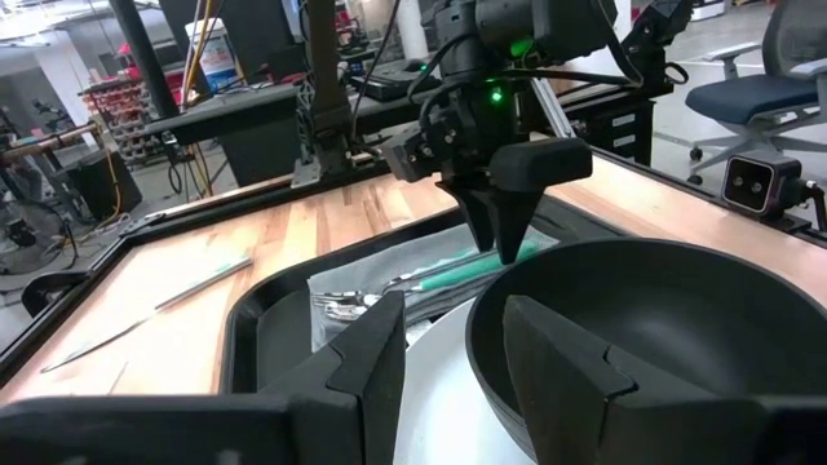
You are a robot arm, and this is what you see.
claw alignment to the black bowl at <702, 314> (centimeters; count left and up as positive) ... (-14.6, -6.3)
depth reading for the grey napkin at <441, 247> (centimeters) ... 42.7
tool tip to the black bowl at <702, 314> along axis (centimeters) ... 10.3
